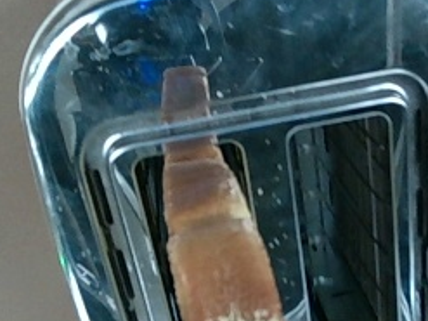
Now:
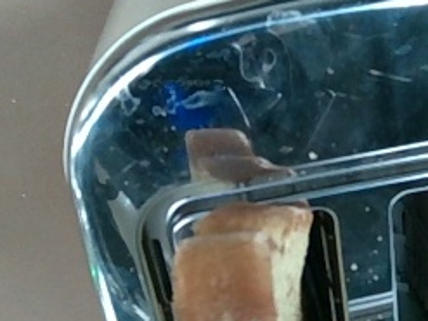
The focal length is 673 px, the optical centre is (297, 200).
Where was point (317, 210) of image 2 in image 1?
[227, 143]
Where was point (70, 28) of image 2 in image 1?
[27, 17]
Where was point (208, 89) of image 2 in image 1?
[134, 39]
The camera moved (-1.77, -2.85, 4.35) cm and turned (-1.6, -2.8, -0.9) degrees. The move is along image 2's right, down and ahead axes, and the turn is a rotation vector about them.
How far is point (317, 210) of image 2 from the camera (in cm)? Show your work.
Match in image 1: (227, 143)
Lens distortion: small
With the camera's turn undone = (227, 143) rotated by (1.6, 2.8, 0.9) degrees = (261, 123)
Disparity in y = 123 - 210 = -87 px
Pixels from centre = 123 - 200 = -77 px
Depth = (focal length * move down - pixels from centre * move ahead) / disparity = (673 * (-2.85) - (-77) * 4.35) / (-87) = (-1918.05 - (-334.95)) / (-87) = -1583.1 / (-87) = 18.2 cm
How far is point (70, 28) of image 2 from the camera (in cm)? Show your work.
Match in image 1: (27, 17)
Lens distortion: small
With the camera's turn undone = (27, 17) rotated by (1.6, 2.8, 0.9) degrees = (65, -4)
Disparity in y = -4 - 28 = -32 px
Pixels from centre = -4 - 200 = -204 px
Depth = (focal length * move down - pixels from centre * move ahead) / disparity = (673 * (-2.85) - (-204) * 4.35) / (-32) = (-1918.05 - (-887.4)) / (-32) = -1030.65 / (-32) = 32.2 cm
